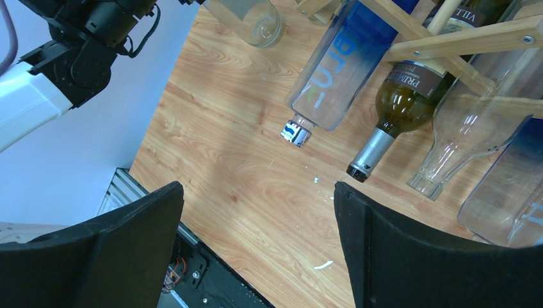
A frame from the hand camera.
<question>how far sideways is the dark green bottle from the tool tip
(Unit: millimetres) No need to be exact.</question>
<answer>Right by 171 mm.</answer>
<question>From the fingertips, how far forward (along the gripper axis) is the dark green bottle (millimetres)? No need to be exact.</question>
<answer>175 mm.</answer>
